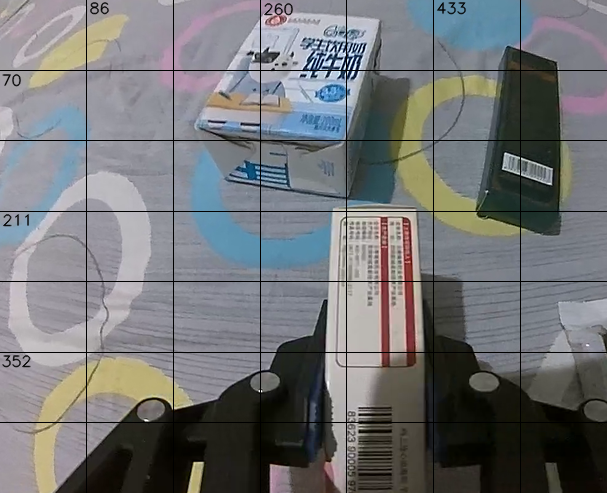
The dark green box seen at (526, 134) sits 0.152 meters from the camera.
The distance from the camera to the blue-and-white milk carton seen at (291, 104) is 0.142 meters.
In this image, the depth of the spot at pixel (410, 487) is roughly 0.071 meters.
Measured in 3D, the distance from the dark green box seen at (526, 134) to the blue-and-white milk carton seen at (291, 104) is 0.112 meters.
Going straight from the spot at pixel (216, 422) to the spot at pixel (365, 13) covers 0.263 meters.
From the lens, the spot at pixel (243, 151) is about 0.154 meters away.
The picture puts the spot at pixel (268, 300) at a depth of 0.154 meters.
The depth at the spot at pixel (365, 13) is 0.230 meters.
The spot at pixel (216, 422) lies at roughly 0.070 meters from the camera.
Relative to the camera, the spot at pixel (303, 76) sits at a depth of 0.149 meters.
